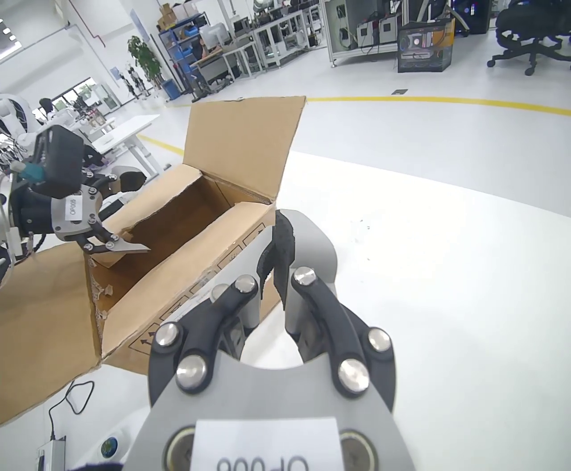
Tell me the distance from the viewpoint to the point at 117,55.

526 cm

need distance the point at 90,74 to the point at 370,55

675 cm

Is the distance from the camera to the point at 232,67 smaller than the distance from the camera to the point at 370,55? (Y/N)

N

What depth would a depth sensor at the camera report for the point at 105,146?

166 cm

